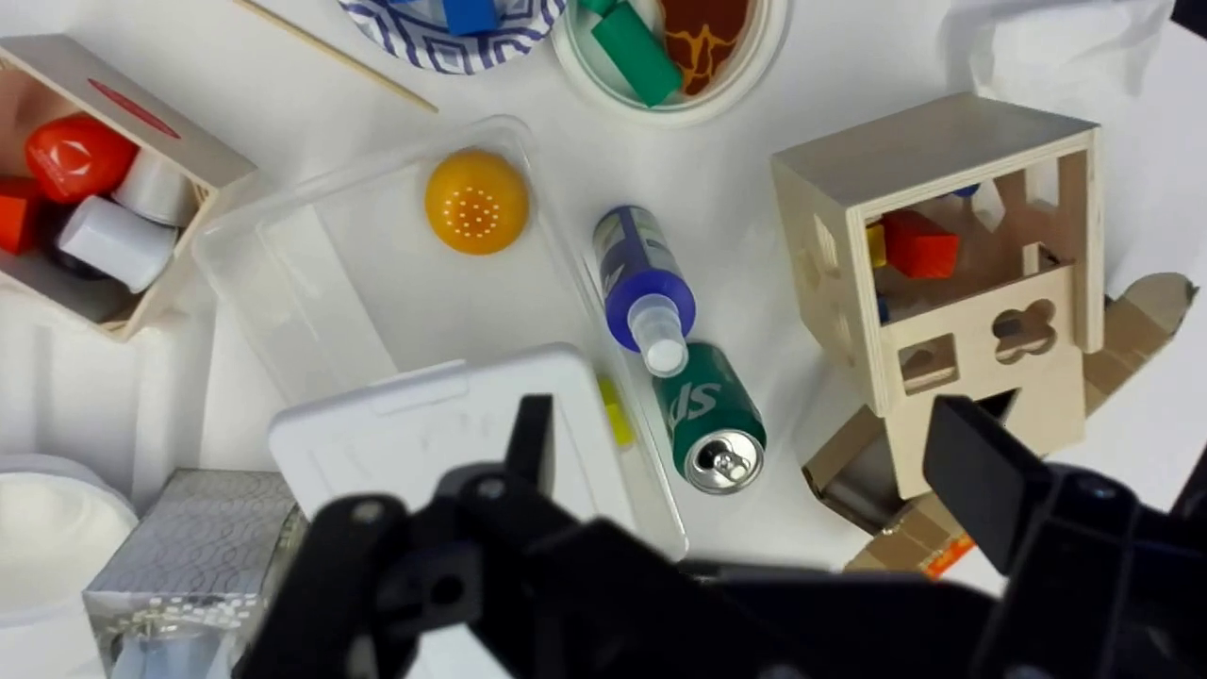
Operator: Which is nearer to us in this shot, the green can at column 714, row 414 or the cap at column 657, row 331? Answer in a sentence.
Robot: Of the cap at column 657, row 331 and the green can at column 714, row 414, the one nearer the lens is the cap.
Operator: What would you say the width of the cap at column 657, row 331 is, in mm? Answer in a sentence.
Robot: The span of the cap at column 657, row 331 from edge to edge is 24 millimeters.
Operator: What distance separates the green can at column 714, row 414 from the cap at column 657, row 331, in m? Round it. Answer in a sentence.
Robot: From the green can at column 714, row 414 to the cap at column 657, row 331 it is 0.13 meters.
